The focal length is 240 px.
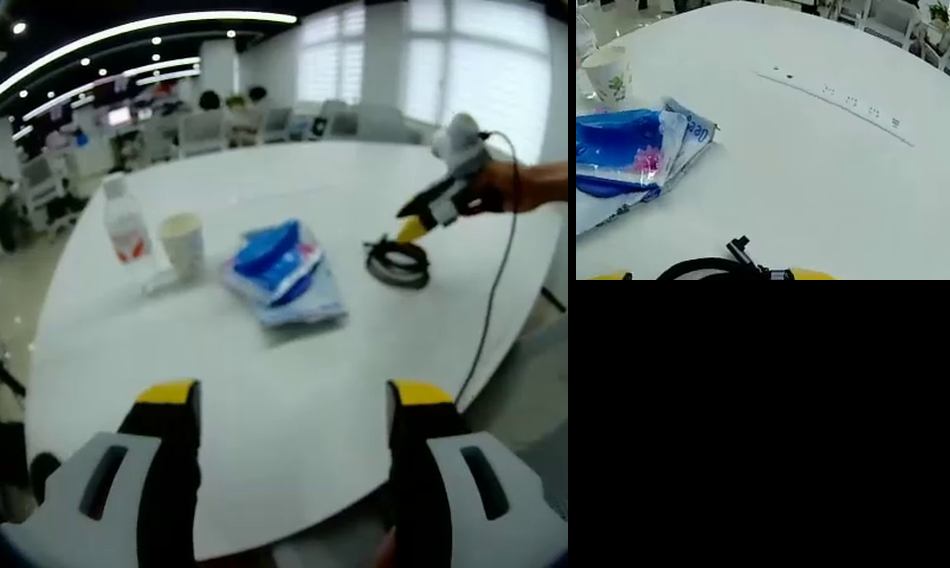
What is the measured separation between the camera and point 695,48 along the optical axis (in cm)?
49.4

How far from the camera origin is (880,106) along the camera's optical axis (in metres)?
0.396

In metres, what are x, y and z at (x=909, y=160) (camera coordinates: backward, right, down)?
(-0.301, 0.214, 0.021)

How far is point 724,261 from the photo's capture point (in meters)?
0.167

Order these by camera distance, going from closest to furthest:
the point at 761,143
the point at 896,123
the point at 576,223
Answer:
the point at 576,223 → the point at 761,143 → the point at 896,123

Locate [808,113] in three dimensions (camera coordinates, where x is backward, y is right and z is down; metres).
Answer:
(-0.344, 0.066, -0.039)

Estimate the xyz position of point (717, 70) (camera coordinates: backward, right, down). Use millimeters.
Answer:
(-418, -76, -128)

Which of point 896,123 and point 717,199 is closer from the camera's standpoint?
point 717,199

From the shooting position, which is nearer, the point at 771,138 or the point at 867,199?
the point at 867,199

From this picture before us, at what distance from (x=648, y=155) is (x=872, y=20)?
2.310m

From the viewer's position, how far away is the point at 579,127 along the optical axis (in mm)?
214

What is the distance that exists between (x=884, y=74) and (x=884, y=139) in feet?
0.885

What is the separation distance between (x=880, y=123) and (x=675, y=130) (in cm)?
30.4

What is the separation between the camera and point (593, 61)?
0.273 m

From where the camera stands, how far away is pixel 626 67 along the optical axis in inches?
11.49

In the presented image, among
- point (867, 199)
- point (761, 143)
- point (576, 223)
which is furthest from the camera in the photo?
point (761, 143)

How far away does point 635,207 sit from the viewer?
0.658 feet

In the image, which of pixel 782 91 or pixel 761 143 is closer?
pixel 761 143

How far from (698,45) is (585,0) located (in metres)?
5.944

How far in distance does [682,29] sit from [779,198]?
1.854 ft

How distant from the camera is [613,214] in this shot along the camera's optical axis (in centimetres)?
18.5

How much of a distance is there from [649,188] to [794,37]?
21.66 inches

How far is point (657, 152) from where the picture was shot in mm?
218
